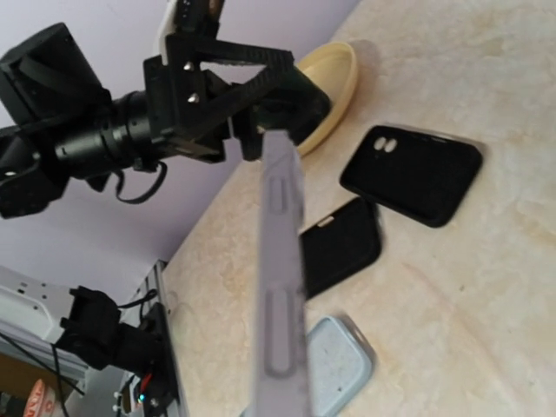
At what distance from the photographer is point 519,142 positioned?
316 millimetres

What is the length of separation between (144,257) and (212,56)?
0.594 meters

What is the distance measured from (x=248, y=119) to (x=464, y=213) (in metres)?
0.190

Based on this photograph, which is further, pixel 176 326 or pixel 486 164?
pixel 176 326

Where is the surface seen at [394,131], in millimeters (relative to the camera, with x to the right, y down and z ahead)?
(122, -78, 436)

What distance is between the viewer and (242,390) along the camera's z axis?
43.2 cm

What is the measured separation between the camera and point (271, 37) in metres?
0.702

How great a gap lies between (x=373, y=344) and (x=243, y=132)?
0.666 feet

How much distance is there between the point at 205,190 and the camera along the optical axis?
76.8 cm

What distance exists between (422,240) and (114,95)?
1.758 ft

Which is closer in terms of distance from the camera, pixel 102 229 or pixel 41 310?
pixel 41 310

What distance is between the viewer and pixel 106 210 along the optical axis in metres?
0.730

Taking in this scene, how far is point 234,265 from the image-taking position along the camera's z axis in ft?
1.874

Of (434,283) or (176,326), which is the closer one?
(434,283)

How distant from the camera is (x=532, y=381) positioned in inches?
8.99

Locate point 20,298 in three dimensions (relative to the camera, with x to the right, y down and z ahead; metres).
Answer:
(-0.303, 0.107, 0.482)

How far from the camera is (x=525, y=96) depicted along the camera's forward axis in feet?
1.082

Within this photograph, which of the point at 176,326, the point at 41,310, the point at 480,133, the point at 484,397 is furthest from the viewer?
the point at 176,326

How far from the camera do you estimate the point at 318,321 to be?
1.253ft

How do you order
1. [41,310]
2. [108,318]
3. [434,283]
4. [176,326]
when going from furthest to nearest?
[176,326] → [108,318] → [41,310] → [434,283]

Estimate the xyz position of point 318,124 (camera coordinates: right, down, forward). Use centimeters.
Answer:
(5.5, -10.4, 54.0)

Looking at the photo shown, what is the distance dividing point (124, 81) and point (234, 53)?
0.470 meters

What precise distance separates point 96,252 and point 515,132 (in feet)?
2.247
